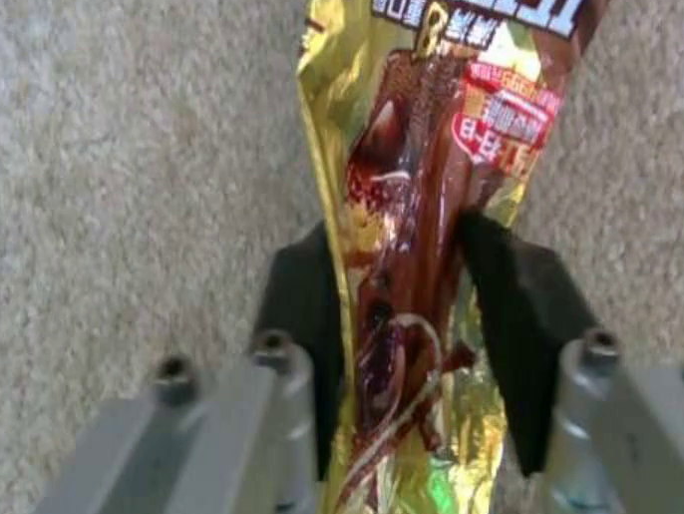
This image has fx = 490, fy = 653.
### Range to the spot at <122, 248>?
13.3cm.

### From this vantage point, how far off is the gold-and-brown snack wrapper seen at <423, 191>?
11.2cm.

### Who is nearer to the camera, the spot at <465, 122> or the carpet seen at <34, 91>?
The spot at <465, 122>.

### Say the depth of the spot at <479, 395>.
11.6cm.

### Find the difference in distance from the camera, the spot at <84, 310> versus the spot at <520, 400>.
3.8cm.

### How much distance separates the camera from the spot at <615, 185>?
12.8cm.

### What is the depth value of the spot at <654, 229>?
12.6cm.

